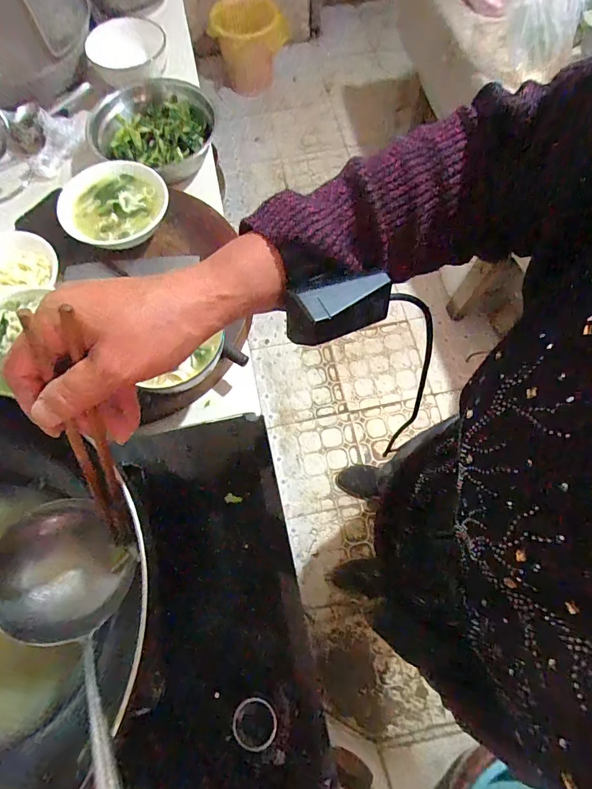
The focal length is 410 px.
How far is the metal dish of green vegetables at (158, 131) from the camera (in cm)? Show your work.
Opposite edges: (86, 130), (214, 130)
Physical span: about 21.8 cm
Span in pixels = 214 - 86 = 128 px
Distance from the camera = focal length * physical span / span in pixels = 410 * 21.8 / 128 = 69.8 cm
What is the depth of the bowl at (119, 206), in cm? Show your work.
Opposite edges: (56, 205), (168, 205)
Physical span: about 16.3 cm
Span in pixels = 168 - 56 = 112 px
Distance from the camera = focal length * physical span / span in pixels = 410 * 16.3 / 112 = 59.7 cm
